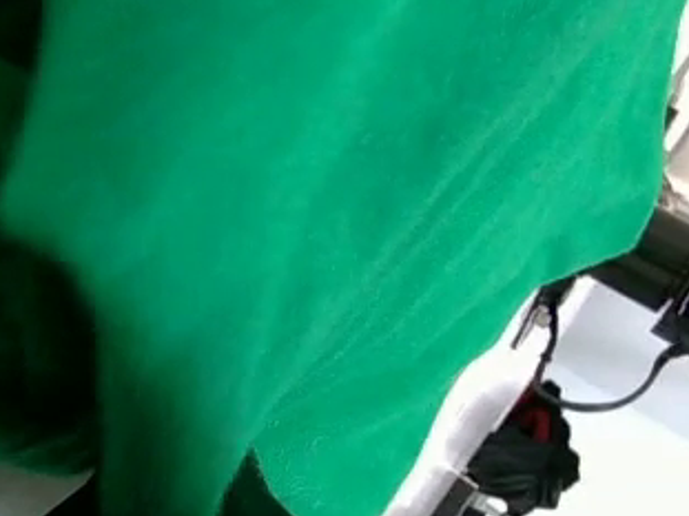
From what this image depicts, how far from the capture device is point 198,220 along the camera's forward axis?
97 mm

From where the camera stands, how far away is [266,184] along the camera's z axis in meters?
0.10

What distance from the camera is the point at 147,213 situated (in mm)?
92

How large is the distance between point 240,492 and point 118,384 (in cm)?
2.0

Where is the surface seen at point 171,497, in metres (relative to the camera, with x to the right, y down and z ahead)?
(-0.020, 0.028, 0.100)

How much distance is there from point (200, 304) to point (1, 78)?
3.4 cm

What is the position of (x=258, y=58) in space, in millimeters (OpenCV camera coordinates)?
(-10, -21, 96)

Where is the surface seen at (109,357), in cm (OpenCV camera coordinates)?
(-2.6, 1.1, 9.5)

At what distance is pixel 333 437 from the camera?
20.3 centimetres

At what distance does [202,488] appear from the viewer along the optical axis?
10.2 cm

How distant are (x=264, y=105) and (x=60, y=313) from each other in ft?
0.11

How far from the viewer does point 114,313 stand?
9.3 centimetres

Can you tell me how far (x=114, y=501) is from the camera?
0.322 feet

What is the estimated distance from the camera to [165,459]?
9.8 centimetres

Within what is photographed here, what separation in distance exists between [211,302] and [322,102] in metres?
0.03

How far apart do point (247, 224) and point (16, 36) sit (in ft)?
0.11

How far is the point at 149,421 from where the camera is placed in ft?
0.32

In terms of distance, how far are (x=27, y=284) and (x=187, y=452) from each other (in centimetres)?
2.8
